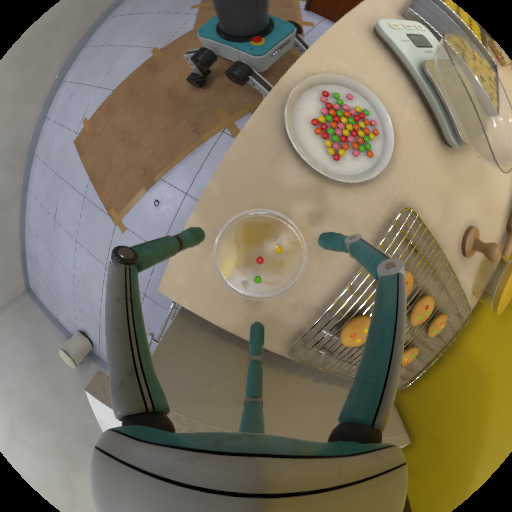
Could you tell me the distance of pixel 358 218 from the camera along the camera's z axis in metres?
0.198

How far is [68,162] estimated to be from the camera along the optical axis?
2.697 ft

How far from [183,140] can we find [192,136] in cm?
5.1

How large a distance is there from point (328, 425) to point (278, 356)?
154 millimetres

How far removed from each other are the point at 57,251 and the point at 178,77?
65.48 inches

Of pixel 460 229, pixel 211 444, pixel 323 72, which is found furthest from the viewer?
pixel 460 229

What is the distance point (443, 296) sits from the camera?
21.0cm

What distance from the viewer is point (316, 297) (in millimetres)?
233

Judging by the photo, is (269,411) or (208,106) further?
(208,106)

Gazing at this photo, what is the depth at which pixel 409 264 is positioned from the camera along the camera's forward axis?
213 mm

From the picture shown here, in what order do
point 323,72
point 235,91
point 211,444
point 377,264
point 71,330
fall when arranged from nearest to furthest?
point 211,444, point 377,264, point 323,72, point 235,91, point 71,330

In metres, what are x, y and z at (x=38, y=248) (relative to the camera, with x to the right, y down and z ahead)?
(-2.213, -0.076, 1.069)

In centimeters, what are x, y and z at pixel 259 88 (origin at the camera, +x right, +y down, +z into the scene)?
(1.3, -60.8, 52.1)

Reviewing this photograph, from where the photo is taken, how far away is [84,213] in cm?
95.3

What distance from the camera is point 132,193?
0.910 meters

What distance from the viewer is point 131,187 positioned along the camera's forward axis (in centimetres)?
89.9

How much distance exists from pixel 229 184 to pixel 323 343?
0.253 meters

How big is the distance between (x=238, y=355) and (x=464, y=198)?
44.6 centimetres

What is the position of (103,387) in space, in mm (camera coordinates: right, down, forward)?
(-146, 126, 114)

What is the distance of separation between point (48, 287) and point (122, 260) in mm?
2505

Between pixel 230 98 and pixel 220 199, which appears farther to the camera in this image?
pixel 230 98

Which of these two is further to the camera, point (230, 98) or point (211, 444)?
point (230, 98)

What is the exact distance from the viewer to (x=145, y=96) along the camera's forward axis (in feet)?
2.334
